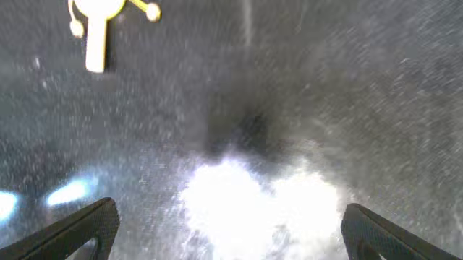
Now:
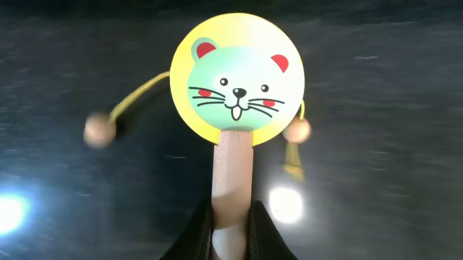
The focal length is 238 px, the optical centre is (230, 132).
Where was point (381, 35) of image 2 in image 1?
out of view
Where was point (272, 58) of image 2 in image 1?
out of view
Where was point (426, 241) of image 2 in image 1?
[241, 83]
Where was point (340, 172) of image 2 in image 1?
[191, 45]
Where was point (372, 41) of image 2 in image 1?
out of view
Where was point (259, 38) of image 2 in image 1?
out of view
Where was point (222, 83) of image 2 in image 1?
out of view
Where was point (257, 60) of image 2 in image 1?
out of view
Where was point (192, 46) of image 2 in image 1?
out of view
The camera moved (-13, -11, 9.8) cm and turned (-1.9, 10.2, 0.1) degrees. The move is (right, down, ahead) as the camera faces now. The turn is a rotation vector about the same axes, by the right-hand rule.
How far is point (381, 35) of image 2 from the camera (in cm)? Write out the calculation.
Same point in image 1: out of view, so can't triangulate
Depth by eye ≈ 11.6 cm
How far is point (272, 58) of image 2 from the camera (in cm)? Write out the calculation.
Same point in image 1: out of view, so can't triangulate
Depth by eye ≈ 9.0 cm
